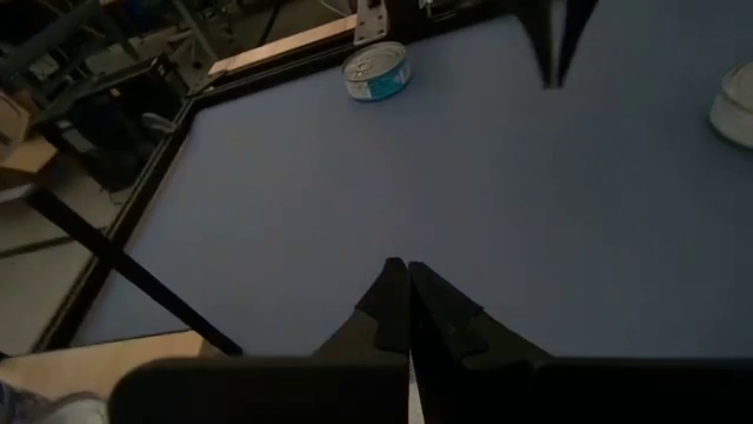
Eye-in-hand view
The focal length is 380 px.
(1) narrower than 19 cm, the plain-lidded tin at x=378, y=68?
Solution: yep
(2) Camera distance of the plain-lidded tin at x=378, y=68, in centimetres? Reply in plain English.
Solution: The plain-lidded tin at x=378, y=68 is at a depth of 45.9 cm.
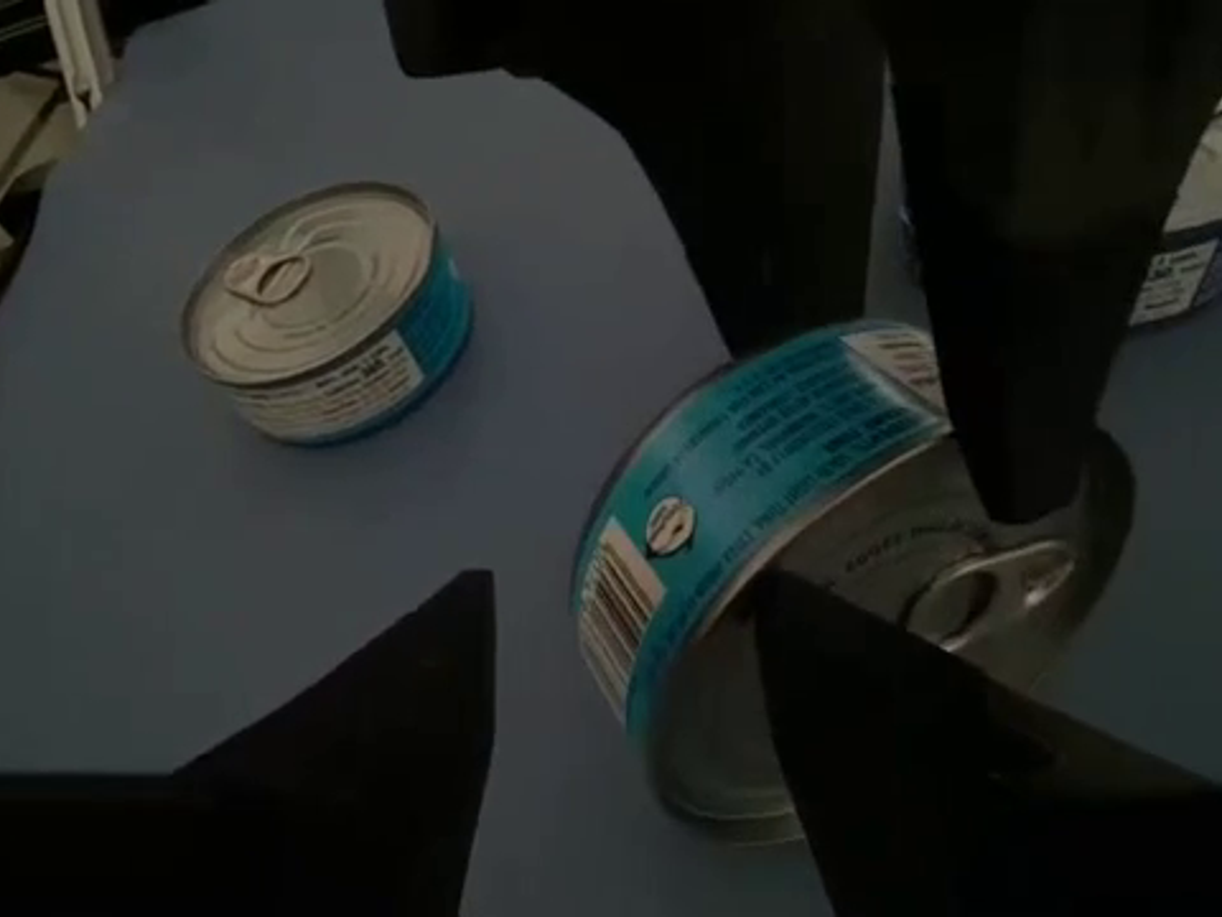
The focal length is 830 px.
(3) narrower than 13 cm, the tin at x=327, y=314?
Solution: yep
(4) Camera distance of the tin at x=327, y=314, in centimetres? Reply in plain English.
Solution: The tin at x=327, y=314 is at a depth of 23.9 cm.
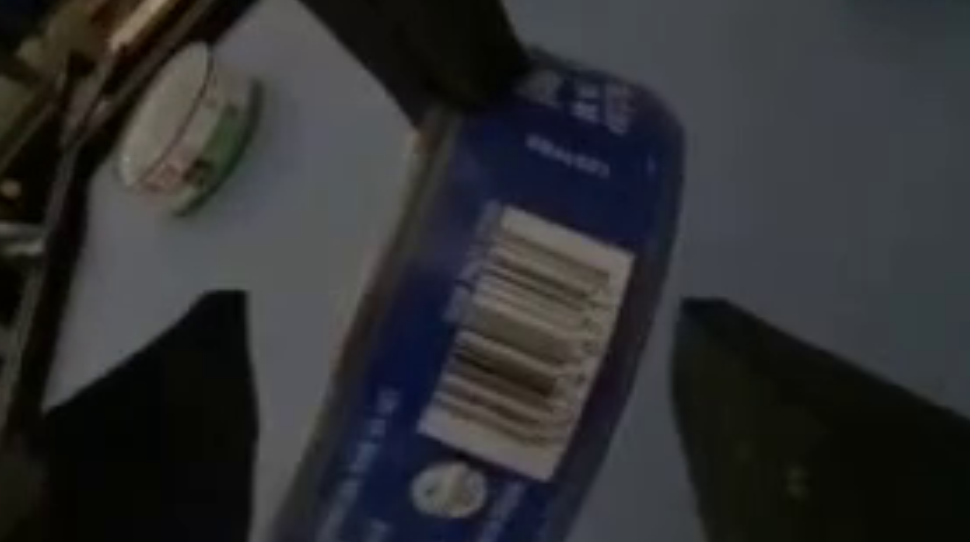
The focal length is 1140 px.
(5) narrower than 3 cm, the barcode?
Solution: yep
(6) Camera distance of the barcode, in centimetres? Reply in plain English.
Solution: The barcode is at a depth of 13.5 cm.
